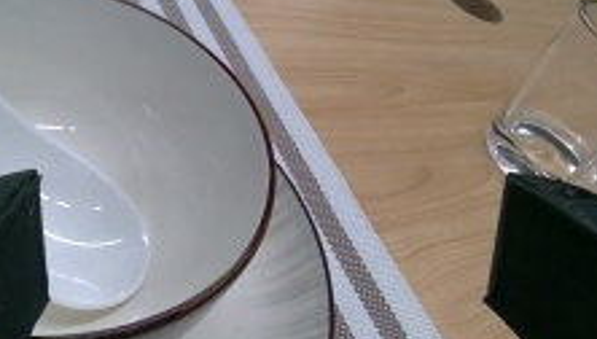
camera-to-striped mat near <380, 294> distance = 235 mm.
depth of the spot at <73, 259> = 161 mm.
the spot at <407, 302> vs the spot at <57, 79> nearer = The spot at <57, 79>.
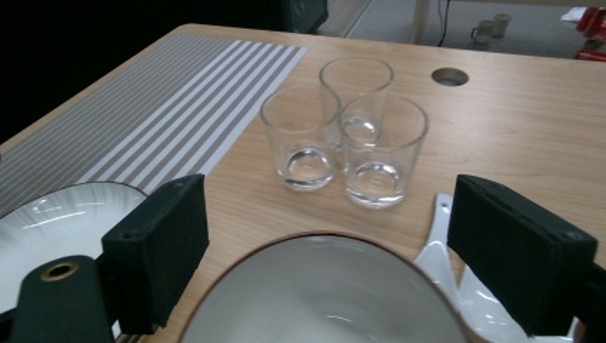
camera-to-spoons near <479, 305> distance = 219 mm.
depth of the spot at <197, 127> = 412 mm.
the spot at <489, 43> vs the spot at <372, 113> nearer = The spot at <372, 113>.
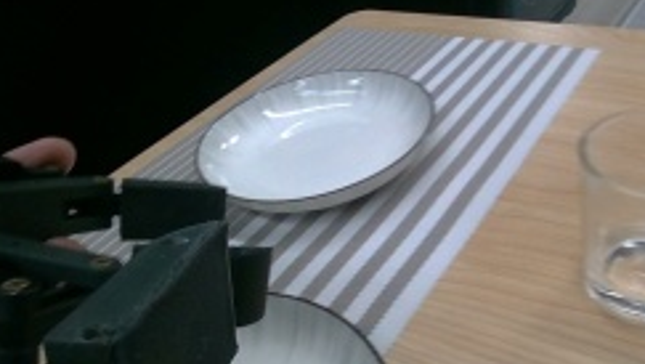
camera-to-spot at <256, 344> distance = 291 mm.
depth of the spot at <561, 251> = 317 mm.
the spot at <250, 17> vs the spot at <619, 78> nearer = The spot at <619, 78>.
